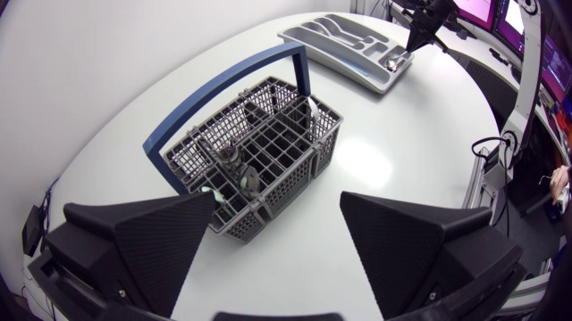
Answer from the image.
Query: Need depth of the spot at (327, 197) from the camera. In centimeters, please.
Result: 32.3
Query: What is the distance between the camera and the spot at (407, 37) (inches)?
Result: 24.8
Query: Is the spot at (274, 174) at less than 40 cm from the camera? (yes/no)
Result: Yes.
